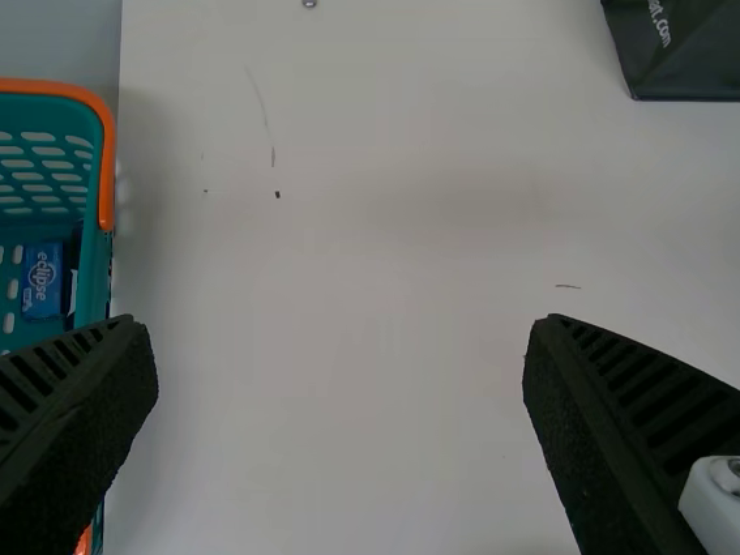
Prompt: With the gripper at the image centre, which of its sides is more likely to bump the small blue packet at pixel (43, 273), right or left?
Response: left

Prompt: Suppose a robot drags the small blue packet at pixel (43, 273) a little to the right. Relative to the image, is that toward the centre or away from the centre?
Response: toward the centre

